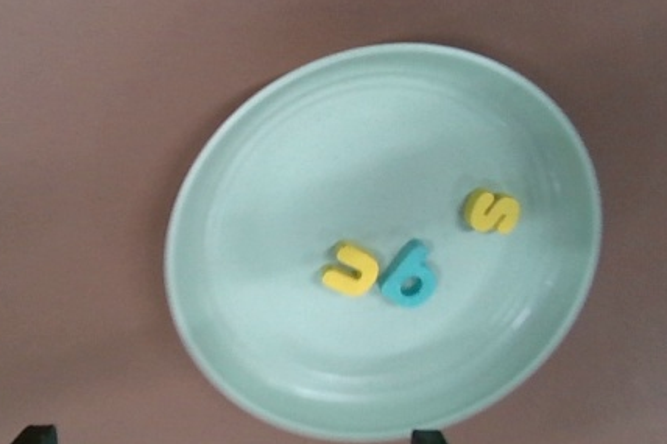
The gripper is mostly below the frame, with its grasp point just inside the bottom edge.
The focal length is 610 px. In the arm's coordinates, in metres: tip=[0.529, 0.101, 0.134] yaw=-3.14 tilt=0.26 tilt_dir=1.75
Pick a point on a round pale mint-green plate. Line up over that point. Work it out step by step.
Round pale mint-green plate: at (245, 237)
Where the gripper would land: (240, 245)
Offset right in the picture ≈ 0.003 m
Offset up in the picture ≈ 0.004 m
Picture right, in the arm's axes = (cos(yaw), sin(yaw)) = (cos(-3.14), sin(-3.14)) = (-1.000, -0.002)
Picture up, in the arm's axes = (-sin(yaw), cos(yaw)) = (0.002, -1.000)
Move = offset right · picture right + offset up · picture up = 0.003 · (-1.000, -0.002) + 0.004 · (0.002, -1.000) = (-0.003, -0.004) m
New position = tip + move = (0.529, 0.101) + (-0.003, -0.004) = (0.526, 0.097) m
Length of the move = √((-0.003)² + (-0.004)²) = 0.005 m
Lined up to begin with (within 0.02 m)? 0.005 < 0.02, so yes
